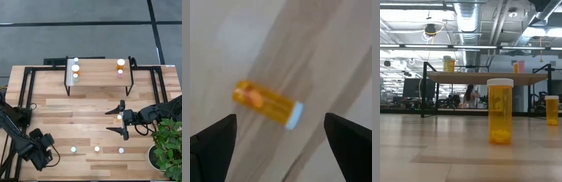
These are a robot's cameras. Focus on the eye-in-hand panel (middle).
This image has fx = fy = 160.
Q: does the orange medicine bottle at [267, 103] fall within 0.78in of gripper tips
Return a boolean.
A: False
